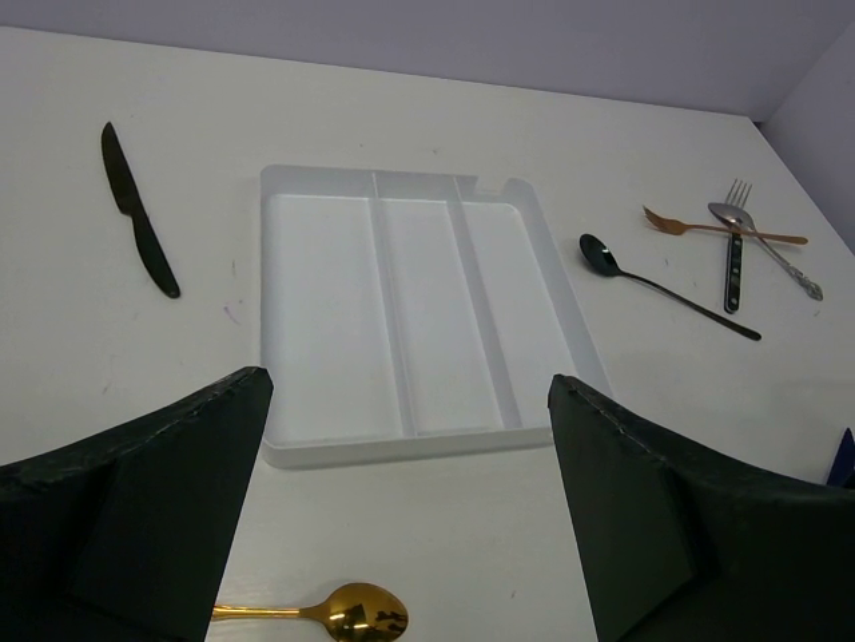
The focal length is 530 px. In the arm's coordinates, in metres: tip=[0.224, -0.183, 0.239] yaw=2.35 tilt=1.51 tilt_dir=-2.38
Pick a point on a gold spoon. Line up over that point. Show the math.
Gold spoon: pixel (361, 611)
Spot straight below the gripper: (325, 558)
Error right in the picture: about 0.024 m
Error up in the picture: about -0.029 m
Picture right, in the arm's axes = (cos(yaw), sin(yaw)) = (cos(2.35), sin(2.35)) = (-0.703, 0.711)
Picture up, in the arm's axes = (-sin(yaw), cos(yaw)) = (-0.711, -0.703)
Move = error right * picture right + error up * picture up = 0.024 * (-0.703, 0.711) + (-0.029) * (-0.711, -0.703) = (0.004, 0.037) m
Target = tip + move = (0.224, -0.183) + (0.004, 0.037) = (0.228, -0.146) m
Length of the move = sqrt(0.004^2 + 0.037^2) = 0.037 m
Already lined up (within 0.02 m)? 0.037 >= 0.02, so no
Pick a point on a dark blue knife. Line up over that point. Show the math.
Dark blue knife: pixel (120, 177)
Spot straight below the gripper: (325, 558)
Error right in the picture: about -0.215 m
Error up in the picture: about 0.296 m
Picture right, in the arm's axes = (cos(yaw), sin(yaw)) = (cos(2.35), sin(2.35)) = (-0.703, 0.711)
Picture up, in the arm's axes = (-sin(yaw), cos(yaw)) = (-0.711, -0.703)
Move = error right * picture right + error up * picture up = -0.215 * (-0.703, 0.711) + 0.296 * (-0.711, -0.703) = (-0.059, -0.361) m
Target = tip + move = (0.224, -0.183) + (-0.059, -0.361) = (0.165, -0.544) m
Length of the move = sqrt((-0.059)^2 + (-0.361)^2) = 0.366 m
Already lined up (within 0.02 m)? 0.366 >= 0.02, so no
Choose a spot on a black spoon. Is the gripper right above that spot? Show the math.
Black spoon: pixel (601, 260)
Spot straight below the gripper: (325, 558)
Error right in the picture: about 0.233 m
Error up in the picture: about 0.284 m
Picture right, in the arm's axes = (cos(yaw), sin(yaw)) = (cos(2.35), sin(2.35)) = (-0.703, 0.711)
Picture up, in the arm's axes = (-sin(yaw), cos(yaw)) = (-0.711, -0.703)
Move = error right * picture right + error up * picture up = 0.233 * (-0.703, 0.711) + 0.284 * (-0.711, -0.703) = (-0.366, -0.034) m
Target = tip + move = (0.224, -0.183) + (-0.366, -0.034) = (-0.142, -0.217) m
Length of the move = sqrt((-0.366)^2 + (-0.034)^2) = 0.368 m
Lined up (within 0.02 m)? 0.368 >= 0.02, so no
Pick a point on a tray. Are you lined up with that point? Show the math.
Tray: pixel (422, 320)
Spot straight below the gripper: (325, 558)
Error right in the picture: about 0.058 m
Error up in the picture: about 0.192 m
Picture right, in the arm's axes = (cos(yaw), sin(yaw)) = (cos(2.35), sin(2.35)) = (-0.703, 0.711)
Picture up, in the arm's axes = (-sin(yaw), cos(yaw)) = (-0.711, -0.703)
Move = error right * picture right + error up * picture up = 0.058 * (-0.703, 0.711) + 0.192 * (-0.711, -0.703) = (-0.177, -0.094) m
Target = tip + move = (0.224, -0.183) + (-0.177, -0.094) = (0.047, -0.277) m
Length of the move = sqrt((-0.177)^2 + (-0.094)^2) = 0.200 m
Lined up (within 0.02 m)? 0.200 >= 0.02, so no
